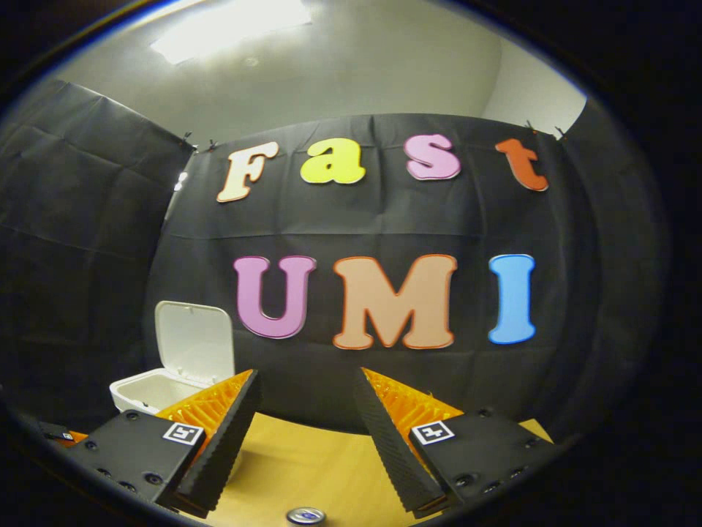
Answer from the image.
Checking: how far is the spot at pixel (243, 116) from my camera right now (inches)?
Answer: 51.9 inches
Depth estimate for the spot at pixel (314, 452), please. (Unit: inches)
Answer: 18.5 inches
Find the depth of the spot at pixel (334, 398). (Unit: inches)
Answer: 24.2 inches
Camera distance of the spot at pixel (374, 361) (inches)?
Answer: 24.5 inches
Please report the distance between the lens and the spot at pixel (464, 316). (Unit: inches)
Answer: 23.9 inches
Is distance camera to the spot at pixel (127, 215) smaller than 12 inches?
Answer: No
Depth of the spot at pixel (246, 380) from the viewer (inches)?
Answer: 4.5 inches
